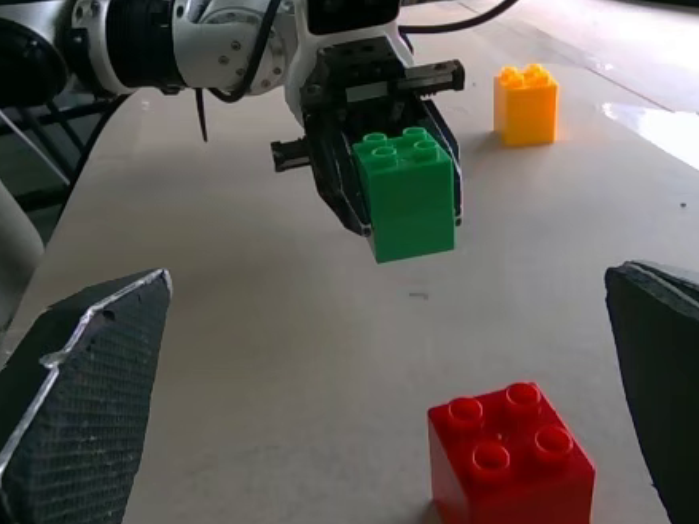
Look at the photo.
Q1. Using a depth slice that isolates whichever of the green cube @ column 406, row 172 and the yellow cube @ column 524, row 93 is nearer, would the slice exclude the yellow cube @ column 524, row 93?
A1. yes

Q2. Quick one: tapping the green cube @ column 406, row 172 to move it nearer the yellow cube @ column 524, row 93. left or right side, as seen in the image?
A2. left

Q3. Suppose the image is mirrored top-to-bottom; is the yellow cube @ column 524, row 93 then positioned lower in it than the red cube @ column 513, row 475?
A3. yes

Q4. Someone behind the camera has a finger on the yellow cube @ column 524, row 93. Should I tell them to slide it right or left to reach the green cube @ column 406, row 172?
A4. left

